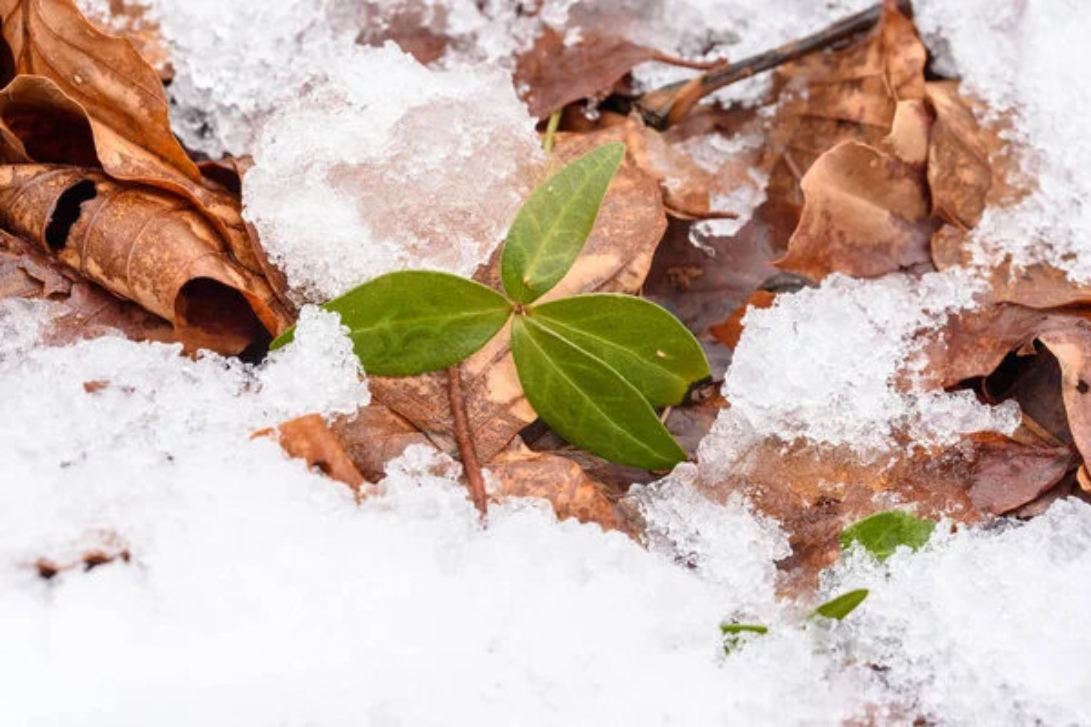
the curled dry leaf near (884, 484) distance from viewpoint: 11.6 inches.
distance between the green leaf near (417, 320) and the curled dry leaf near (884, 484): 3.7 inches.
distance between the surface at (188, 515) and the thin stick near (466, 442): 2.1 inches.
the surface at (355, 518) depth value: 10.9 inches.
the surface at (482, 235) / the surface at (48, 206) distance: 3.3 inches.
